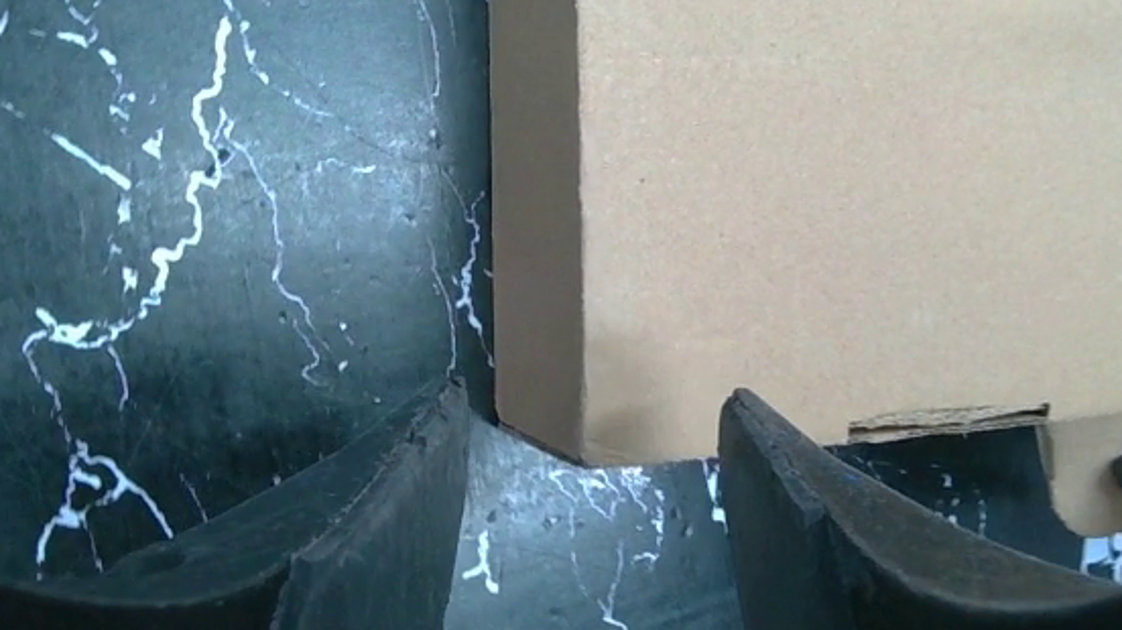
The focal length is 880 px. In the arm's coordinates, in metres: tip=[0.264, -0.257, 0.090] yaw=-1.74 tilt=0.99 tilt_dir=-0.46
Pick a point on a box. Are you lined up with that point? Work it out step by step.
Box: at (850, 37)
Going straight down, the gripper lands at: (472, 386)
Gap right in the picture ~ 0.074 m
Gap up in the picture ~ 0.082 m
Picture right, in the arm's axes = (cos(yaw), sin(yaw)) = (cos(-1.74), sin(-1.74)) = (-0.168, -0.986)
Picture up, in the arm's axes = (-sin(yaw), cos(yaw)) = (0.986, -0.168)
Move = gap right * picture right + gap up * picture up = 0.074 * (-0.168, -0.986) + 0.082 * (0.986, -0.168) = (0.068, -0.087) m
New position = tip + move = (0.264, -0.257) + (0.068, -0.087) = (0.332, -0.344) m
Length of the move = sqrt(0.068**2 + (-0.087)**2) = 0.110 m
Lined up (within 0.02 m)? 0.110 >= 0.02, so no
